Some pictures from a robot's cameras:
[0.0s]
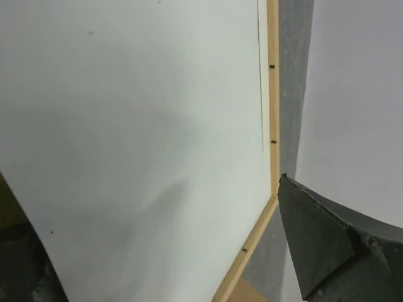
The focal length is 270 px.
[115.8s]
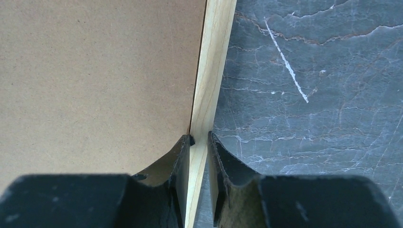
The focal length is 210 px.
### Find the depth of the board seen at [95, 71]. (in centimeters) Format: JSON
{"result_cm": 13.8}

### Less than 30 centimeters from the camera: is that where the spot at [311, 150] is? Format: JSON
{"result": true}

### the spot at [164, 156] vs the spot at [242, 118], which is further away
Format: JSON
{"result": "spot at [242, 118]"}

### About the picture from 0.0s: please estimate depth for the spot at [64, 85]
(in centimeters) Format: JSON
{"result_cm": 12.3}

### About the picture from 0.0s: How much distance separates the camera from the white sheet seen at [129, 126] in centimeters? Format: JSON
{"result_cm": 15.9}

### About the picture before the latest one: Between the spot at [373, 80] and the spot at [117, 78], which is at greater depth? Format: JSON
{"result": "spot at [373, 80]"}

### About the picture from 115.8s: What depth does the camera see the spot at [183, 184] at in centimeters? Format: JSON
{"result_cm": 9.7}

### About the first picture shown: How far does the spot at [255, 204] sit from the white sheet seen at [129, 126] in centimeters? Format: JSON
{"result_cm": 25.1}

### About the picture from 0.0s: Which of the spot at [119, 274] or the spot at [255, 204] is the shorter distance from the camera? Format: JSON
{"result": "spot at [119, 274]"}

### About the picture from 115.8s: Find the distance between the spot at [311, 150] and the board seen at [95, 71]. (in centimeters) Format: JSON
{"result_cm": 17.9}

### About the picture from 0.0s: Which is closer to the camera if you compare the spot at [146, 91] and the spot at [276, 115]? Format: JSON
{"result": "spot at [146, 91]"}

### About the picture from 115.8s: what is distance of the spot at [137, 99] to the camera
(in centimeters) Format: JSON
{"result_cm": 14.8}

